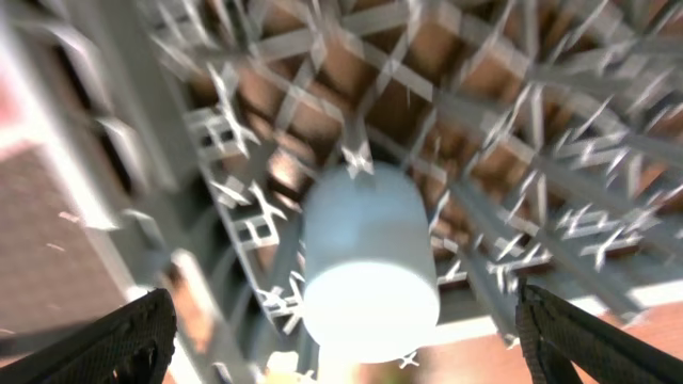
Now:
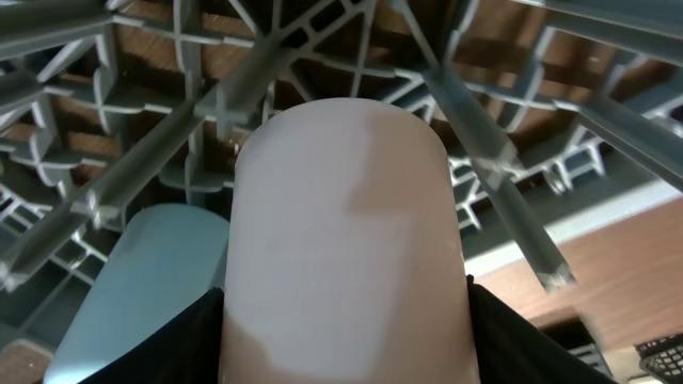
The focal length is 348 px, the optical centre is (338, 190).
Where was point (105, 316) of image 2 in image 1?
[384, 231]
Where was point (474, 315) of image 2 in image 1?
on the gripper
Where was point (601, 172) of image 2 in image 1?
out of view
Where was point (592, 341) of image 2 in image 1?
out of view
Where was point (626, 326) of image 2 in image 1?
out of view
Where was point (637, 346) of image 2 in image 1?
out of view
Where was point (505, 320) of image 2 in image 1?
on the gripper
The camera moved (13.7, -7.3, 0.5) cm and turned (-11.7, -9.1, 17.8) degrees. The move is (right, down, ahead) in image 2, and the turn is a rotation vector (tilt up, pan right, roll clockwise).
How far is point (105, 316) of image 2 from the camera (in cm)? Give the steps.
In image 1: (384, 231)
Lens distortion: small
Without the rotation = (384, 231) rotated by (11.7, 9.1, -17.8) degrees = (441, 135)
Disparity in x = 441 - 105 = 336 px
Pixels from centre = 441 - 338 = 103 px
Depth = (focal length · move right - pixels from centre · move ahead) / disparity = (348 · 13.7 - 103 · 0.5) / 336 = (4767.6 - 51.5) / 336 = 4716.1 / 336 = 14.0 cm
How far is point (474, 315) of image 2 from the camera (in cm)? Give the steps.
In image 1: it moves with the camera, so can't triangulate
Estimated depth ≈ 8.2 cm
